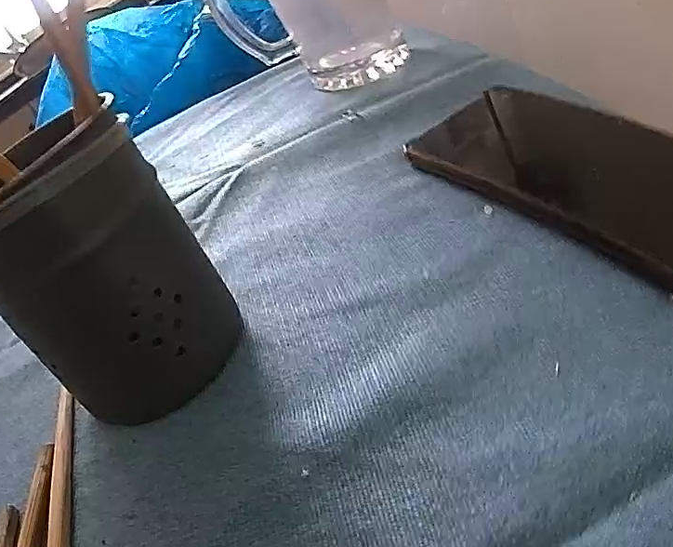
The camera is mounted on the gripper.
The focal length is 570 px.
> How much distance separates the camera from the point at (204, 395)? (Unit: inches) No need to be exact. Return JSON.
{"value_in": 8}
> How much distance separates the camera from the point at (106, 22)? (Unit: inches) No need to be exact. Return JSON.
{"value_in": 27}
> How much distance separates the camera from the point at (212, 113)? (Unit: inches) No need to be exact. Return JSON.
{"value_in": 18}
> How much distance separates the camera from the point at (143, 463)? (Unit: inches) No need to be exact. Return JSON.
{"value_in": 7}
> How much distance separates the camera from the point at (226, 409)? (Unit: inches) No need to be exact. Return JSON.
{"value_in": 7}
